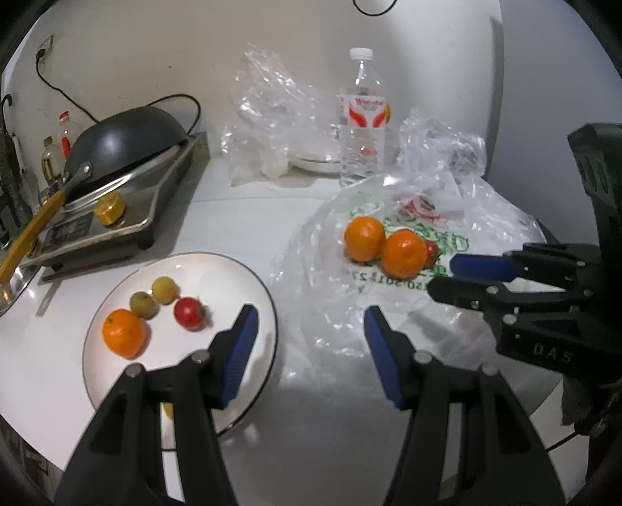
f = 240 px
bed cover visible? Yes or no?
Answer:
No
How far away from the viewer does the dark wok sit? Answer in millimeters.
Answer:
285 mm
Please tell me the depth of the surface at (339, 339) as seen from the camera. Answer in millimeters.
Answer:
160 mm
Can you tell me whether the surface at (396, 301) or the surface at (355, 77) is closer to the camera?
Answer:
The surface at (396, 301)
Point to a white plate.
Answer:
(237, 269)
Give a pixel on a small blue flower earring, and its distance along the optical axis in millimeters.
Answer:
Not in view
